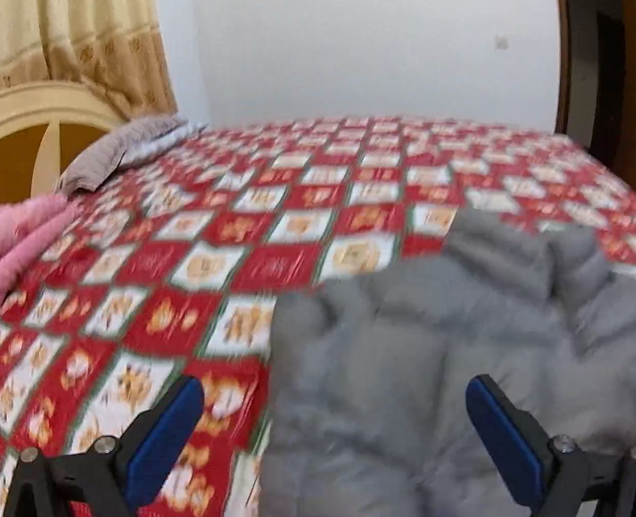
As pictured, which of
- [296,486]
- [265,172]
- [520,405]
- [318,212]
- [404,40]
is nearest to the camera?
[296,486]

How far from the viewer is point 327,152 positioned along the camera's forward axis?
2.321ft

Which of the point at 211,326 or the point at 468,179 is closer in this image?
the point at 211,326

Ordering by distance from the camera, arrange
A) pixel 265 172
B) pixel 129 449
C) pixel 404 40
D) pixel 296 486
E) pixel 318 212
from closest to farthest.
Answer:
pixel 129 449
pixel 296 486
pixel 318 212
pixel 265 172
pixel 404 40

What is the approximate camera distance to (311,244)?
15.33 inches

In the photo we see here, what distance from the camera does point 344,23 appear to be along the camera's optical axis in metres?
1.549

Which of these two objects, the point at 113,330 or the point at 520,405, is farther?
the point at 113,330

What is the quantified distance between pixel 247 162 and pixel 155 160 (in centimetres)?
50.4

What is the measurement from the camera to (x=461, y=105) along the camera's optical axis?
1673 millimetres

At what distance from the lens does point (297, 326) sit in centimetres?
23.0

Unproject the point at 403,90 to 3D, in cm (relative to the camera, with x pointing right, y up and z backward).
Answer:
(51.9, 106.4, -172.0)

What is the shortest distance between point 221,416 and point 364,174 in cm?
47.8

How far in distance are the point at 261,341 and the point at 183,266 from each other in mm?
175

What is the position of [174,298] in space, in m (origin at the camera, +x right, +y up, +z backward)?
(-0.164, -0.043, -0.332)

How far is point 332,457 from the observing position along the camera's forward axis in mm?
143

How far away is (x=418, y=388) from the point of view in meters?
0.177

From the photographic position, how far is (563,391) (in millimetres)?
154

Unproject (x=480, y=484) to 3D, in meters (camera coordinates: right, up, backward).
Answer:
(0.085, -0.118, -0.117)

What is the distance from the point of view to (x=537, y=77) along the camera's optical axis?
4.621 feet

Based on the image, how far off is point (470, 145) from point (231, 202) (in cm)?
62.3

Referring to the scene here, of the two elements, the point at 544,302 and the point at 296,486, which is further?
the point at 544,302

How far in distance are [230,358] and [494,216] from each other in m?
0.281

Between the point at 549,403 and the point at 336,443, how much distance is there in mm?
144
